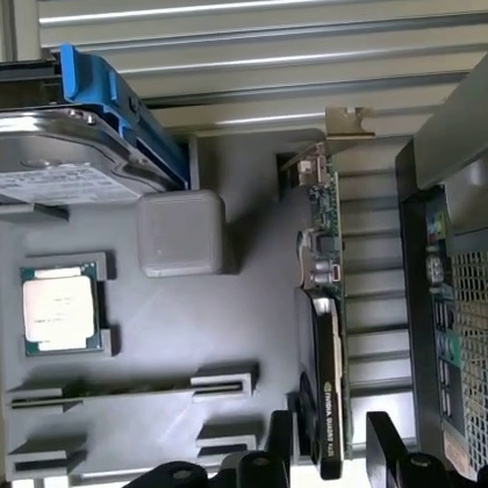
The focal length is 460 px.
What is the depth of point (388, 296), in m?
0.30
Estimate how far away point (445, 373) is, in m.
0.27
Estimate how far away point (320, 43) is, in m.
0.30
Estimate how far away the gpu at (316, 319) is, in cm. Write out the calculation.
Real span ≈ 15.7 cm
Edge pixels: (308, 146), (325, 478)
Apparent span = √((325 - 308)² + (478 - 146)²) = 332 px
Distance = focal length · real span / apparent span = 460 · 15.7 / 332 = 21.8 cm
